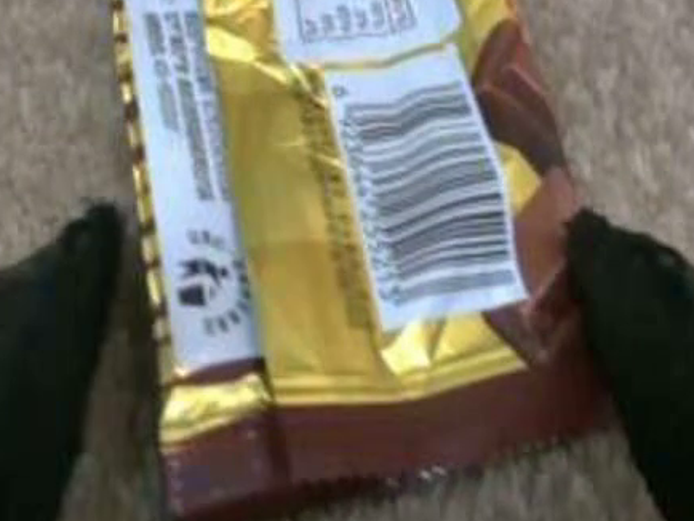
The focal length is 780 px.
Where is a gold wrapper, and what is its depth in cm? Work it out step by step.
Location: (317, 83)
Endpoints: (123, 113), (536, 67)
Size in pixels = √((536 − 123)² + (113 − 67)²) = 416 px
Real size ≈ 7.3 cm
Distance from the camera = focal length × real size ÷ size in pixels = 780 × 7.3 ÷ 416 = 13.7 cm
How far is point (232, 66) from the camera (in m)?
0.13
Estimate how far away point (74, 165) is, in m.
0.13
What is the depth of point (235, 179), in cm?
12.5
